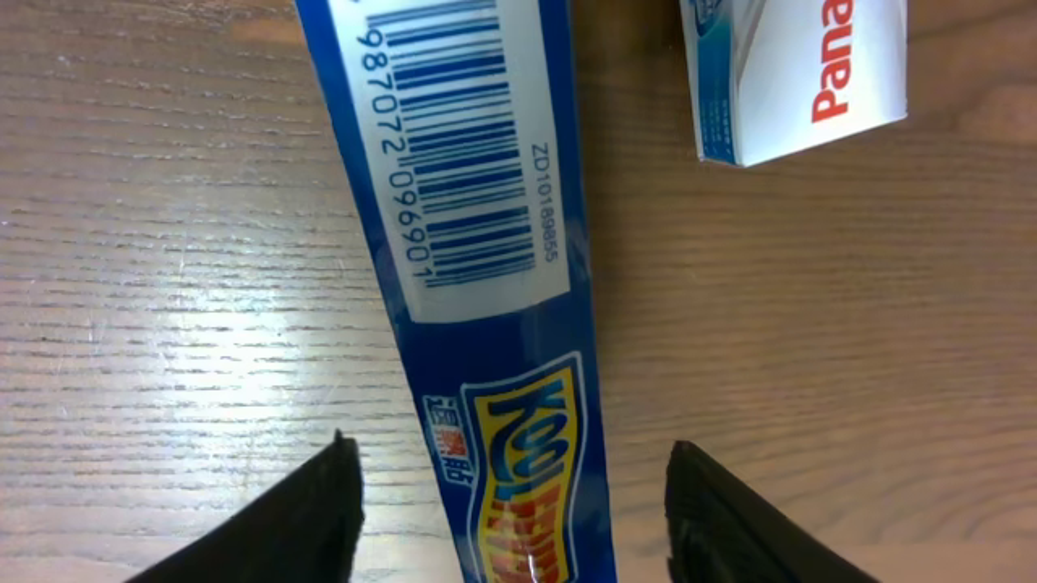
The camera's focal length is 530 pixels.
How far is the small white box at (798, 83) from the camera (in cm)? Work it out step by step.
True size ≈ 5.3 cm
Edges: (691, 83), (904, 83)
Size in the image = 904 − 691 = 213 px
Depth = focal length × true size ÷ size in the image = 530 × 5.3 ÷ 213 = 13.2 cm
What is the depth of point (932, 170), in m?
0.177
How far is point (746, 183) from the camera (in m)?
0.168
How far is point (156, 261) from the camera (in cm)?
14.9
